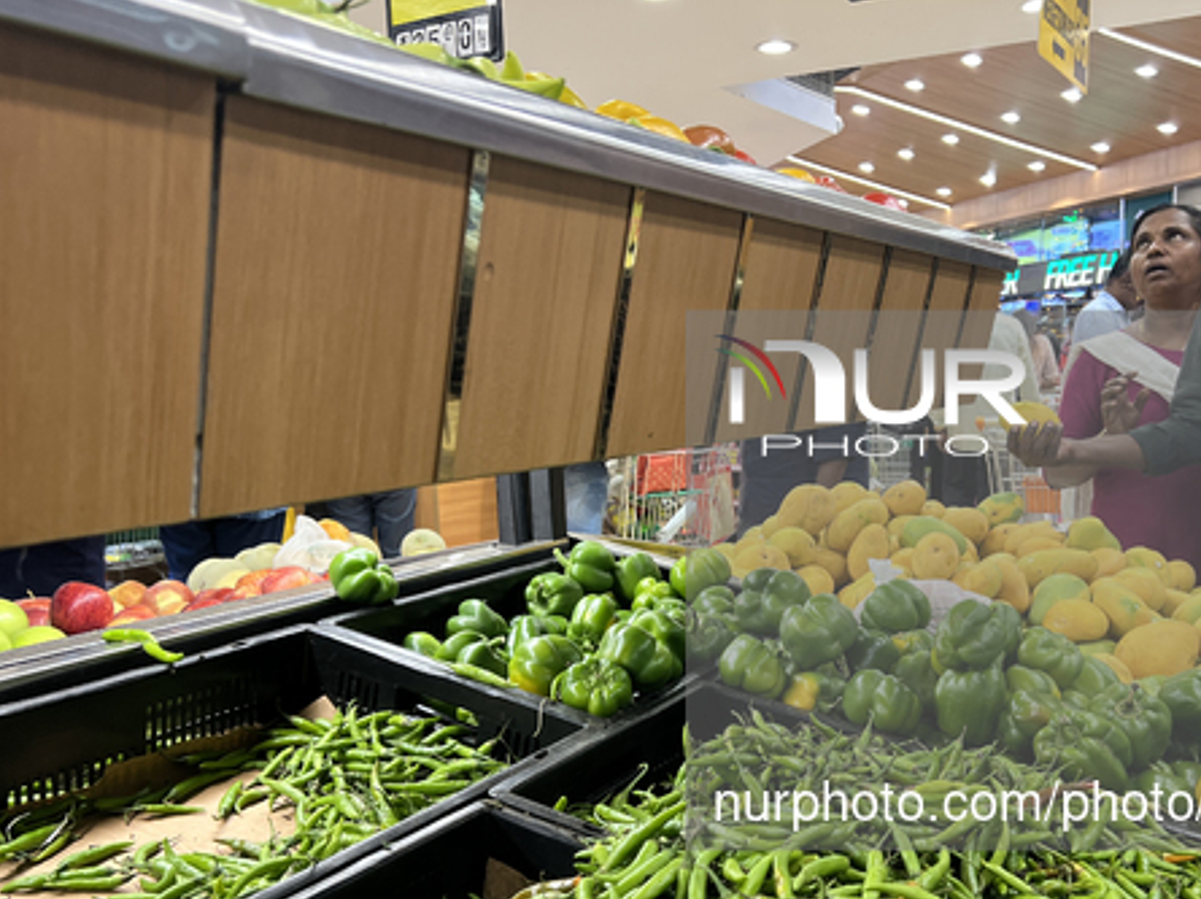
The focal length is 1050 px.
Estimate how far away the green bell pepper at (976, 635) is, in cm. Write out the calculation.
Opposite edges: (935, 635), (1021, 635)
Physical size ≈ 15.7 cm
Size in pixels = 1021 - 935 = 86 px
Depth = focal length · physical size / size in pixels = 1050 · 15.7 / 86 = 191.7 cm
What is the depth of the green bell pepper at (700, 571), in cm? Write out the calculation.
Opposite edges: (672, 586), (728, 558)
Physical size ≈ 14.8 cm
Size in pixels = √((728 - 672)² + (586 - 558)²) = 63 px
Depth = focal length · physical size / size in pixels = 1050 · 14.8 / 63 = 246.7 cm
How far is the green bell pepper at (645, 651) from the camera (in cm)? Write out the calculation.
Opposite edges: (606, 630), (673, 679)
Physical size ≈ 18.7 cm
Size in pixels = √((673 - 606)² + (679 - 630)²) = 83 px
Depth = focal length · physical size / size in pixels = 1050 · 18.7 / 83 = 236.6 cm
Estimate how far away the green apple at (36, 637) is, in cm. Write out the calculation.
Opposite edges: (13, 642), (63, 632)
Physical size ≈ 12.1 cm
Size in pixels = √((63 - 13)² + (642 - 632)²) = 51 px
Depth = focal length · physical size / size in pixels = 1050 · 12.1 / 51 = 249.1 cm
